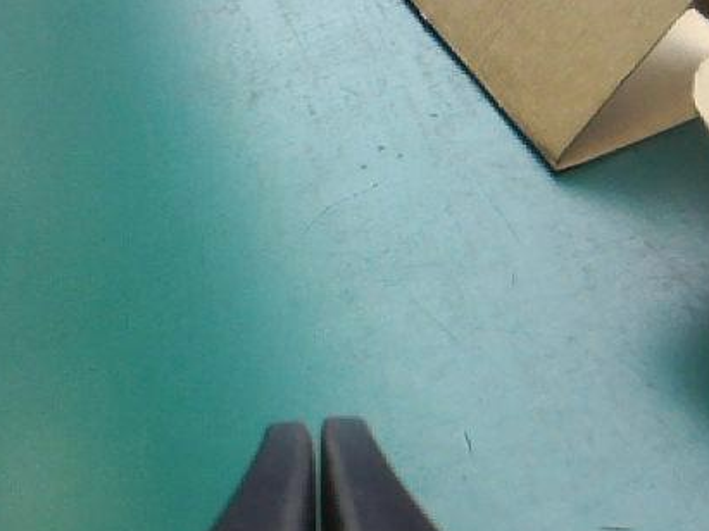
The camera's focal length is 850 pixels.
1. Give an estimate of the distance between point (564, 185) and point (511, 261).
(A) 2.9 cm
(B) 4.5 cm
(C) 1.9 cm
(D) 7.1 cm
B
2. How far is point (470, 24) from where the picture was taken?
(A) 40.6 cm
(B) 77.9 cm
A
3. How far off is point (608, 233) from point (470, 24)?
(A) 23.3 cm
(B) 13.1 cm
B
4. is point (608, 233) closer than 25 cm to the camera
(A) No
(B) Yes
A
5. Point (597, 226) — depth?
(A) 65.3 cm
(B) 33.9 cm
B
